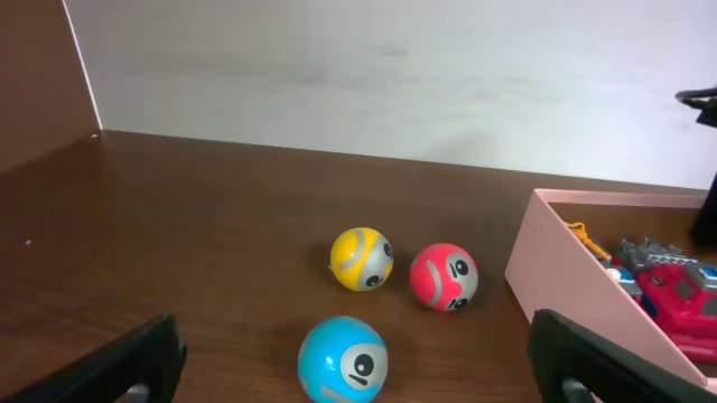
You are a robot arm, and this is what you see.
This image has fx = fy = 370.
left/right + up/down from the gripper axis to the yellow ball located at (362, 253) right: 0.2 cm, down: 10.9 cm
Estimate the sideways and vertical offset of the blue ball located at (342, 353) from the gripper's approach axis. left: 1.0 cm, down: 10.7 cm
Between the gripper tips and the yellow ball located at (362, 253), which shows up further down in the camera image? the gripper tips
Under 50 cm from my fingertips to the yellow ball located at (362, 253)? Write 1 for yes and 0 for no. 1
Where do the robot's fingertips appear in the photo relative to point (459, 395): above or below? above
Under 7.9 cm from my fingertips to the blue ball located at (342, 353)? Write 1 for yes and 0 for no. 0
